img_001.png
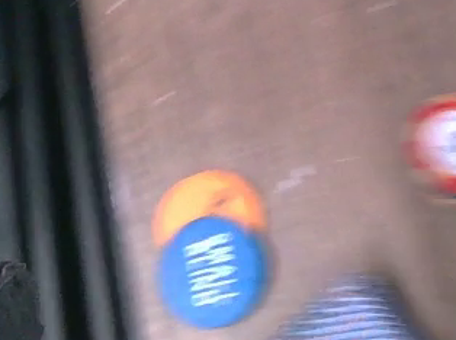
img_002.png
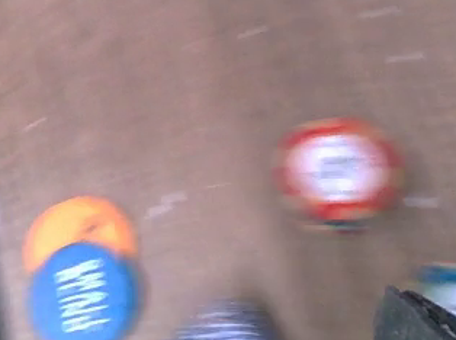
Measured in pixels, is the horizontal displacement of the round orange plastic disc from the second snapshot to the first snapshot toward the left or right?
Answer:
Right.
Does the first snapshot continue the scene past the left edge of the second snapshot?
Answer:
Yes.
